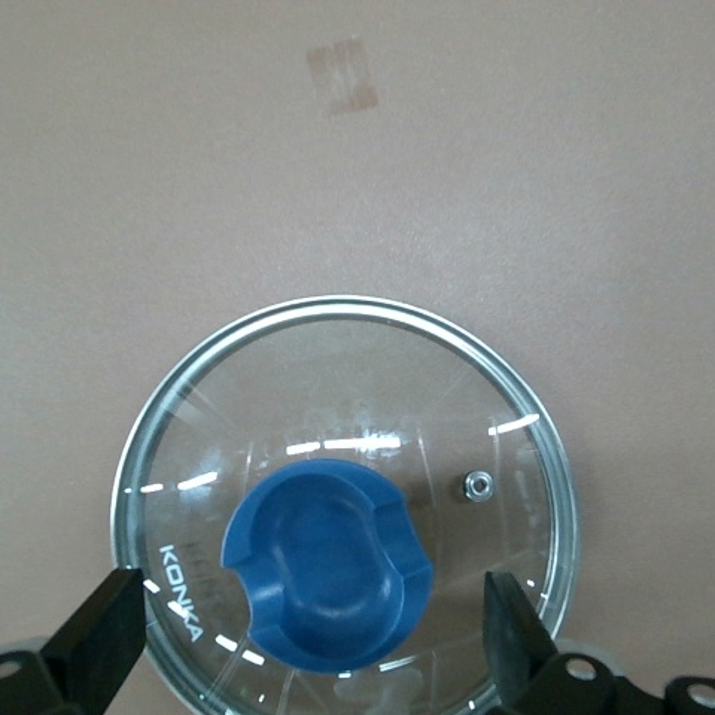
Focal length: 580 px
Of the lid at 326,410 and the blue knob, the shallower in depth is the blue knob.
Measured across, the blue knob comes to 51 mm.
